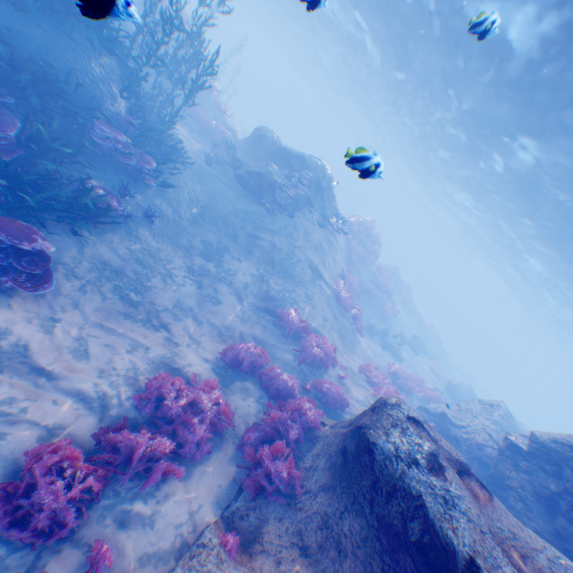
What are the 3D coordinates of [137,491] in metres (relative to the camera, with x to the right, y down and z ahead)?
(-2.57, 3.54, 4.94)

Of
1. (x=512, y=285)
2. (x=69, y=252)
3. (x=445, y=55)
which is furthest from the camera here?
(x=512, y=285)

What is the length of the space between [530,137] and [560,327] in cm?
3394

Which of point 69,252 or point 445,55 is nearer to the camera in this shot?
point 69,252

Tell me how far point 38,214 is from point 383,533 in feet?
32.4

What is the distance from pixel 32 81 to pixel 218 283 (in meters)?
7.32

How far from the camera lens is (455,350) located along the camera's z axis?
5541 centimetres

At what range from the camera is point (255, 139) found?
17.8m

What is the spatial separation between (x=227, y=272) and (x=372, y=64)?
75.8ft

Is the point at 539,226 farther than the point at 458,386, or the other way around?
the point at 458,386

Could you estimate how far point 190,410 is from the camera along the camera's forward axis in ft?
21.2

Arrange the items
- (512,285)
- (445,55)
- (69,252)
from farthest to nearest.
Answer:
(512,285) → (445,55) → (69,252)

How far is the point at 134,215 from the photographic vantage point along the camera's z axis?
360 inches

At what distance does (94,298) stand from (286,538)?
6857mm

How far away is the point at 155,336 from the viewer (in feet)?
26.5

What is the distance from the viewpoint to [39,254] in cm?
582

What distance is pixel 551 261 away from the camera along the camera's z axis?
77.0ft

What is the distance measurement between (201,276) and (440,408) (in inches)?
470

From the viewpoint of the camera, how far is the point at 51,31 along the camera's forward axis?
802cm

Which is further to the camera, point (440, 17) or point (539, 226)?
point (539, 226)

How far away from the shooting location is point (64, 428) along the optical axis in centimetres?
518

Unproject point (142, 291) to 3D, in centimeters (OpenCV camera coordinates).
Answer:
(-433, 15, 862)

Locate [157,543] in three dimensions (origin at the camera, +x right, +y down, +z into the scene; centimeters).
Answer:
(-201, 400, 445)
